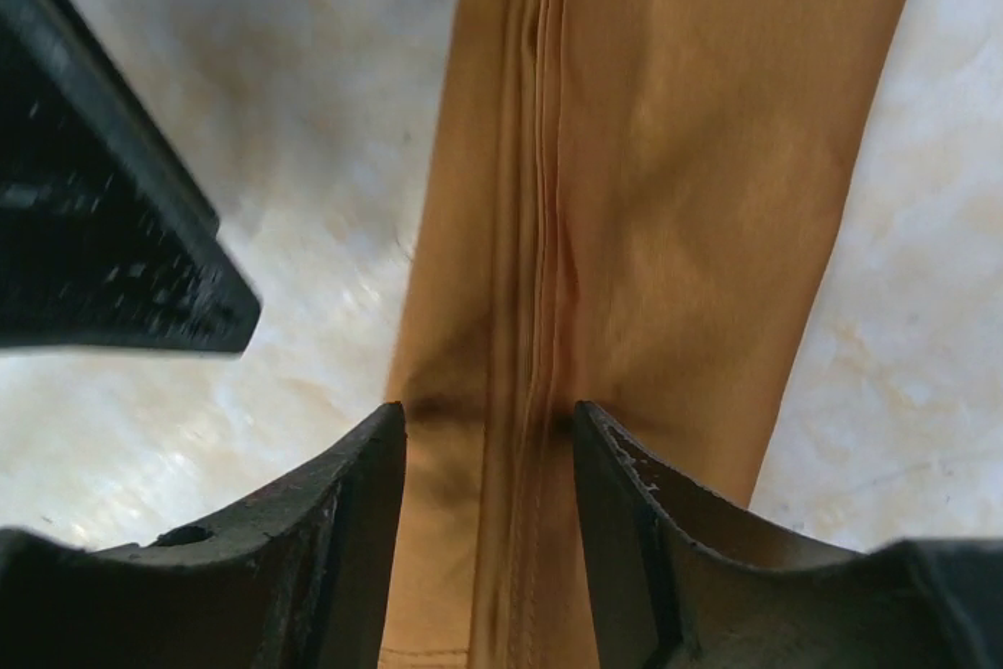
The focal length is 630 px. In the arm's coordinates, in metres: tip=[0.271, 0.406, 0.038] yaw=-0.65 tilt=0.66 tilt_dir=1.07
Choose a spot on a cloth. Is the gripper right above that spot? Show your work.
Cloth: at (654, 105)
Where the gripper would land: (494, 397)
Error right in the image ≈ 0.037 m
Error up in the image ≈ 0.071 m
Image right, in the arm's axes = (cos(yaw), sin(yaw)) = (cos(-0.65), sin(-0.65)) = (0.796, -0.605)
Image up, in the arm's axes = (-sin(yaw), cos(yaw)) = (0.605, 0.796)
Move = error right · image right + error up · image up = 0.037 · (0.796, -0.605) + 0.071 · (0.605, 0.796) = (0.072, 0.034) m
New position = tip + move = (0.271, 0.406) + (0.072, 0.034) = (0.343, 0.440) m
Length of the move = √(0.072² + 0.034²) = 0.080 m
Lined up (within 0.02 m)? 0.080 ≥ 0.02, so no
